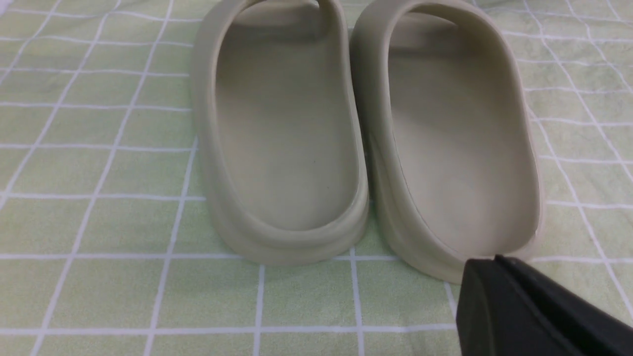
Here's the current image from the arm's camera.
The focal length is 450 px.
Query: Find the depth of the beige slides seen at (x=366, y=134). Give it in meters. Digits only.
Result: 0.266
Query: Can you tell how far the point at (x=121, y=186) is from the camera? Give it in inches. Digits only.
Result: 10.1
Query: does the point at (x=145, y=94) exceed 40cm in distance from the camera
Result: no
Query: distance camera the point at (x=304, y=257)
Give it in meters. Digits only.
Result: 0.219
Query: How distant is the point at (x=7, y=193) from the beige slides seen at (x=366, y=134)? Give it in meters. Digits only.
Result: 0.203
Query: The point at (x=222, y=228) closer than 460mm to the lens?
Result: yes
